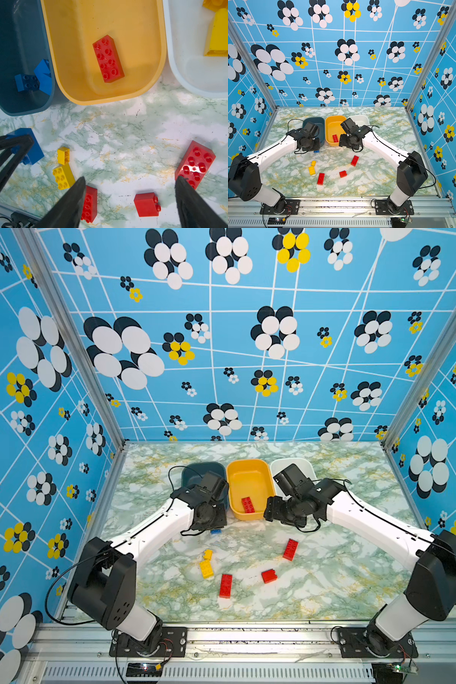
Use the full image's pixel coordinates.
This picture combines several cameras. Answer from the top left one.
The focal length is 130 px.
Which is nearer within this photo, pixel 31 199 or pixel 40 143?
pixel 40 143

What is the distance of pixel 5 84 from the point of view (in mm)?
296

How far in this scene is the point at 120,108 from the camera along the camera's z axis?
9.28 inches

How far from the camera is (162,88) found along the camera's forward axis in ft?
0.653

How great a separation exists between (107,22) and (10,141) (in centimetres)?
22.3

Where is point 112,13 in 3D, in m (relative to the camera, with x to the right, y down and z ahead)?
(-0.002, -0.160, 0.215)

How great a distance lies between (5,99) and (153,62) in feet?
0.995

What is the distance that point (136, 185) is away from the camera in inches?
9.60

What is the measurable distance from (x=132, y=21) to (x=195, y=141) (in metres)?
0.207

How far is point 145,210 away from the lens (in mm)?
227

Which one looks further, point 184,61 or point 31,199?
point 31,199

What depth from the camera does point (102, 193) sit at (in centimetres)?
28.2

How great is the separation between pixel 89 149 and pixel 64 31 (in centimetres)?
20.9

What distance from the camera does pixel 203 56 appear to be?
166 millimetres

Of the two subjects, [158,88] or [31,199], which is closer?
[158,88]

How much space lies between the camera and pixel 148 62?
0.199 metres

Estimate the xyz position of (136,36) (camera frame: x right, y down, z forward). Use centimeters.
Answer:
(3.9, -11.8, 20.2)
